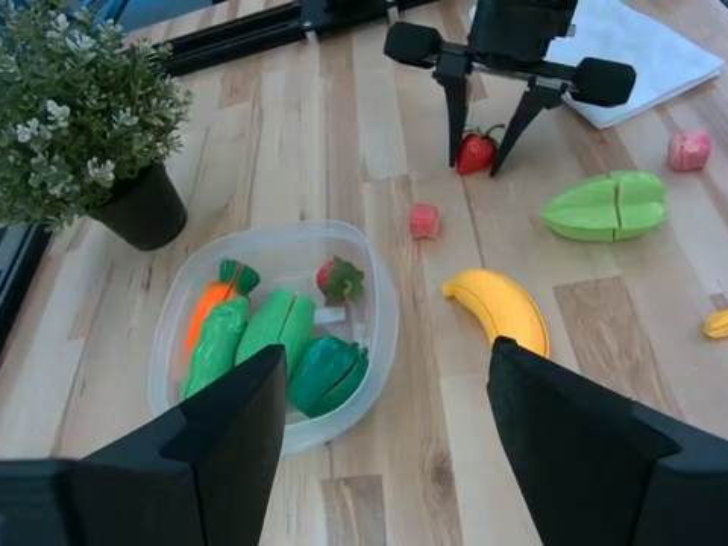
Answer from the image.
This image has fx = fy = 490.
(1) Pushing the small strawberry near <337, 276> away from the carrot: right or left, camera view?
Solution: right
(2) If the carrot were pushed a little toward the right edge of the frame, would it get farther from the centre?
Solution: no
